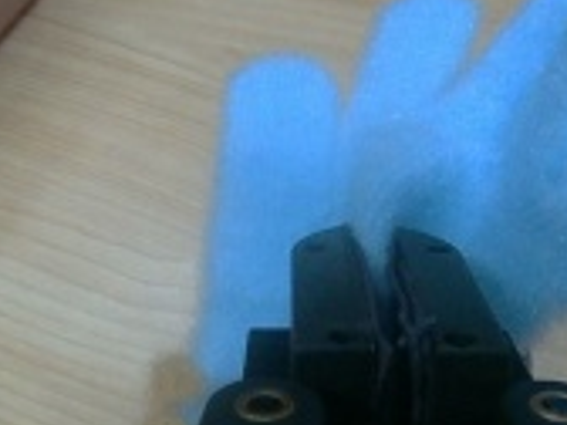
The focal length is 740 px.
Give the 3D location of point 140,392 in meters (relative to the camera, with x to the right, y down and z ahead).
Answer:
(-0.044, 0.056, 0.223)

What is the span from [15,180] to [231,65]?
0.313 feet

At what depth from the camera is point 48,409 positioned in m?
0.225

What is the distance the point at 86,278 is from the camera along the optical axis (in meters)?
0.251

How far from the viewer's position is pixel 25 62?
32.0cm

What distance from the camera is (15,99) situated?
12.12 inches

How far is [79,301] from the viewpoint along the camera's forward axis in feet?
0.807

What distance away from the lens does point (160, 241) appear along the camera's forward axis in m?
0.255

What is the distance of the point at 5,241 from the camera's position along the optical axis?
10.44 inches

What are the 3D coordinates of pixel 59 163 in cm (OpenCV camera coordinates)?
(-8.6, -1.8, 28.4)

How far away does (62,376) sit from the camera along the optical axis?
0.757 feet

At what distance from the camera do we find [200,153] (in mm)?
275

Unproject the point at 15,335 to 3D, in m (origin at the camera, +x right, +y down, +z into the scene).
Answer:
(-0.089, 0.041, 0.242)
